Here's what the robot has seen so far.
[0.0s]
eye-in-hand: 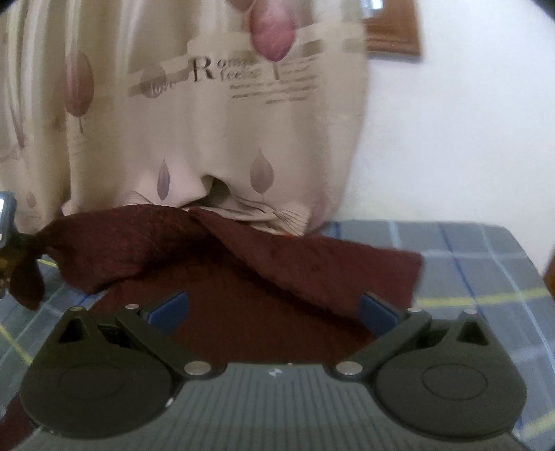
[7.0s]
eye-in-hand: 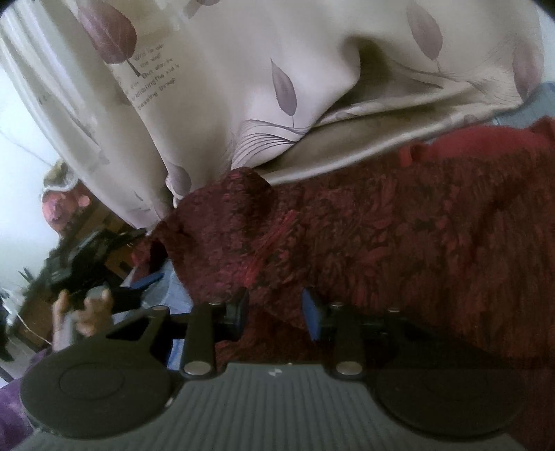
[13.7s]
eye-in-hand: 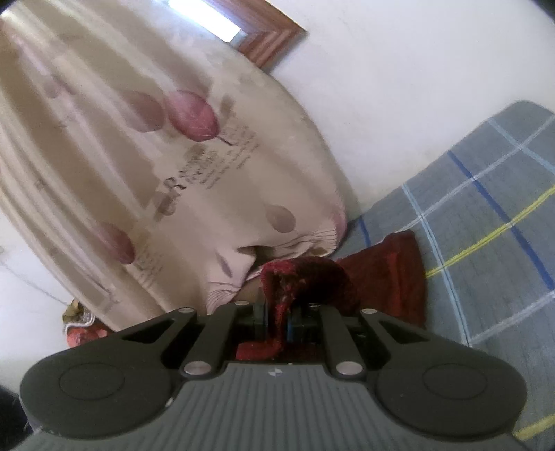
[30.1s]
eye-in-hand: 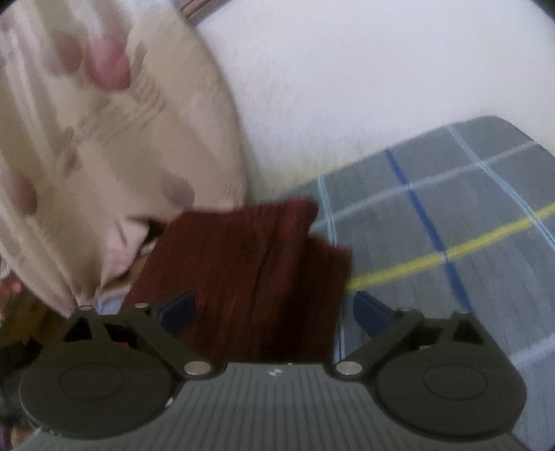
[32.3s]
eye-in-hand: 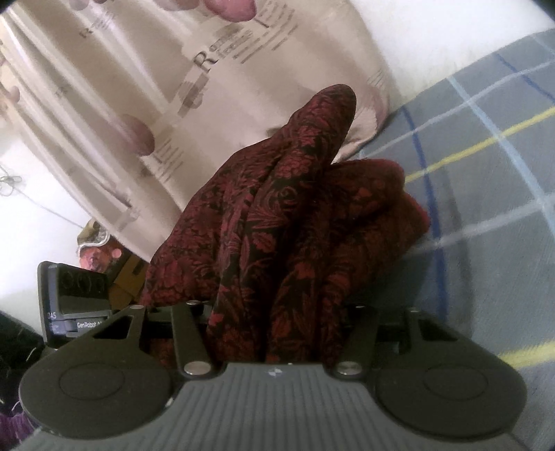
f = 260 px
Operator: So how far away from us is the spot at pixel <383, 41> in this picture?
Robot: about 32.0 cm
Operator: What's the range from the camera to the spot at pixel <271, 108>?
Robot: about 43.4 cm
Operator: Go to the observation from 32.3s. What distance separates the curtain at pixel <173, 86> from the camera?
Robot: about 53.1 cm
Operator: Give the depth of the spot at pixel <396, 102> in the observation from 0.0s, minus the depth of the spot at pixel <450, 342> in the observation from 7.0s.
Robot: 30.5 cm
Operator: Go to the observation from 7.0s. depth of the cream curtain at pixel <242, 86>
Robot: about 38.4 cm
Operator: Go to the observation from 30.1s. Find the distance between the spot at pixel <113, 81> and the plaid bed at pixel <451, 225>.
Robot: about 51.2 cm
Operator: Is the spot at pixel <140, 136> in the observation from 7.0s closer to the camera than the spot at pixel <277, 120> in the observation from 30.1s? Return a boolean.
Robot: false
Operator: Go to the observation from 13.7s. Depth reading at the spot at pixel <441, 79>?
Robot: about 30.2 cm
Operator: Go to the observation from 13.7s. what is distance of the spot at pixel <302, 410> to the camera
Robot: about 4.3 cm
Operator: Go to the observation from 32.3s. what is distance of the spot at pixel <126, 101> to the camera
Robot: about 50.5 cm
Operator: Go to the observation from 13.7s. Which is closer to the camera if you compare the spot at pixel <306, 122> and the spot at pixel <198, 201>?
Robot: the spot at pixel <306, 122>
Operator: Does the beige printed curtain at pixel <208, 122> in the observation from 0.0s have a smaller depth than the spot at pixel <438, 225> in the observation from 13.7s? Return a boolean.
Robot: false
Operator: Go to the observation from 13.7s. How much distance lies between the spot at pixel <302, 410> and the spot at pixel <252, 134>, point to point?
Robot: about 44.9 cm
